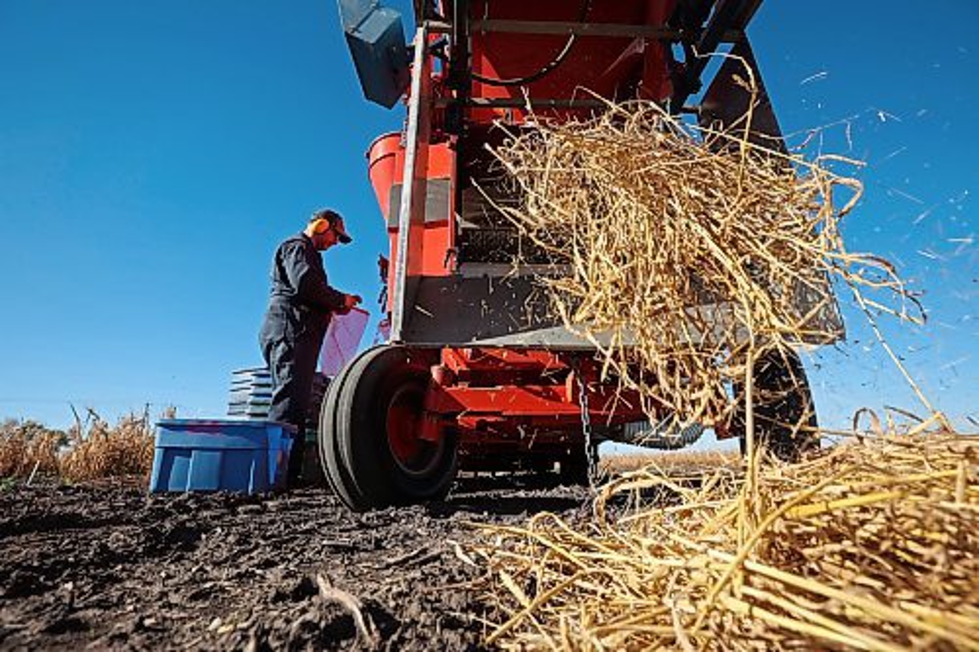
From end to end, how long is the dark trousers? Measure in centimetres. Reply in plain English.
It's 112 cm long.
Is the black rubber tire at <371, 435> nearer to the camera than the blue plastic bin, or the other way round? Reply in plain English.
The black rubber tire is in front.
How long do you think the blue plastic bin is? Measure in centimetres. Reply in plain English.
73 cm.
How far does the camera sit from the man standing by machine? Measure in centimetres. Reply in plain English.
It's roughly 448 cm from the lens.
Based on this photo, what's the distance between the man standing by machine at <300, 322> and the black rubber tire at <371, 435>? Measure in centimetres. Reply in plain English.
Around 188 cm.
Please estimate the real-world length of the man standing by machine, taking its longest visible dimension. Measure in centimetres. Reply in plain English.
180 cm, roughly.
